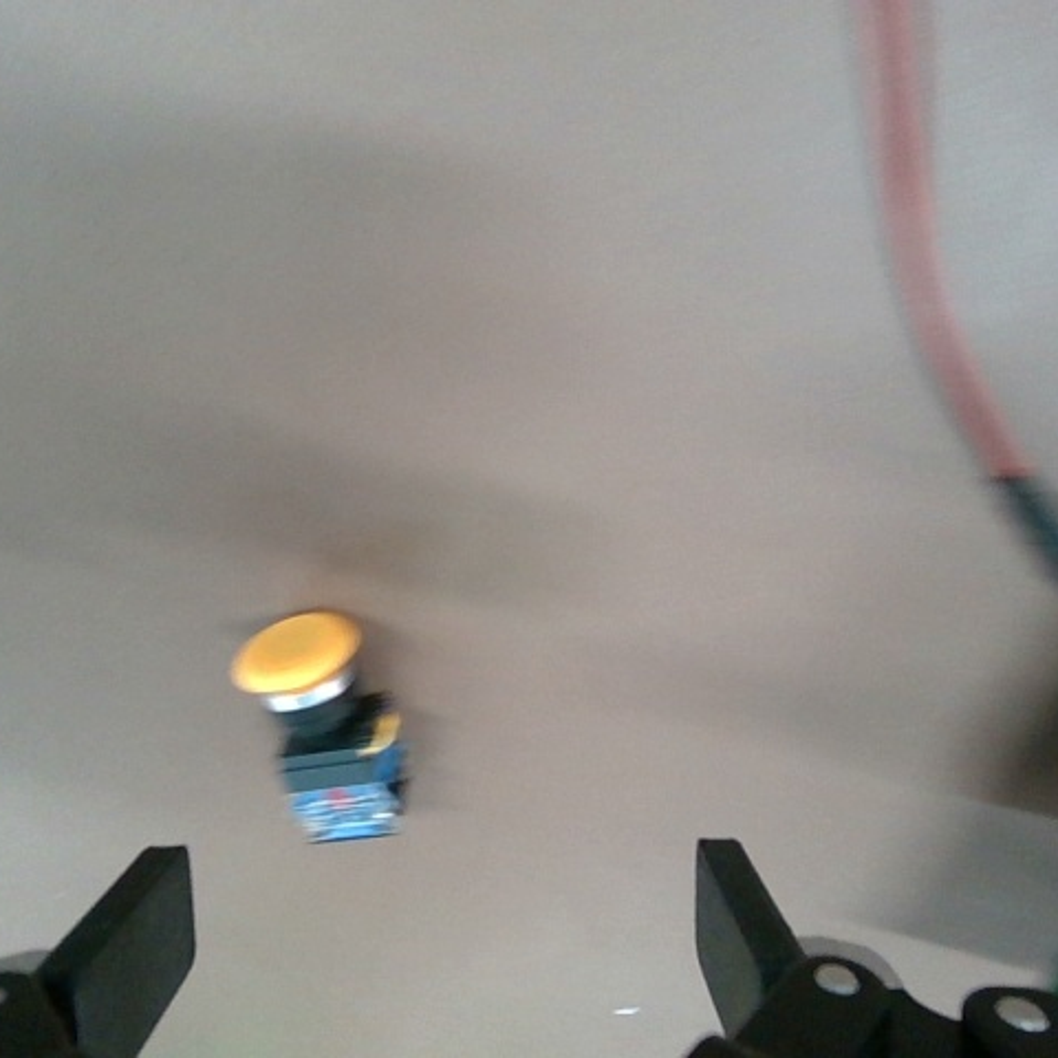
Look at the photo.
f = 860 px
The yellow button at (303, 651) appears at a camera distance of 27.8 cm.
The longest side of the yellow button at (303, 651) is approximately 4.5 cm.
